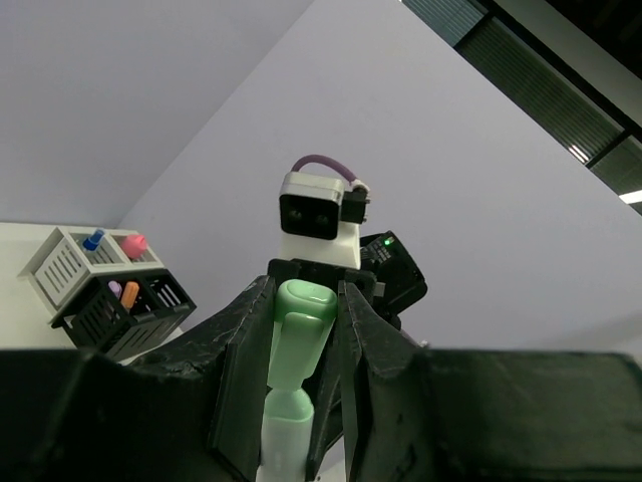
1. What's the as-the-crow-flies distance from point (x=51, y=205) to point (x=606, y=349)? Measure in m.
1.14 meters
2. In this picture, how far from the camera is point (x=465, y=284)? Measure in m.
Point (x=465, y=284) sits about 0.80 meters away.
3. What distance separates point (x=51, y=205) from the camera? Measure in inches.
It's 32 inches away.
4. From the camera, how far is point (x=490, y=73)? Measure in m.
2.26 meters from the camera.
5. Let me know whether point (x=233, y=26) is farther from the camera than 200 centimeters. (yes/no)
No.
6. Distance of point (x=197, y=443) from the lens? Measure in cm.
Depth: 6 centimeters.
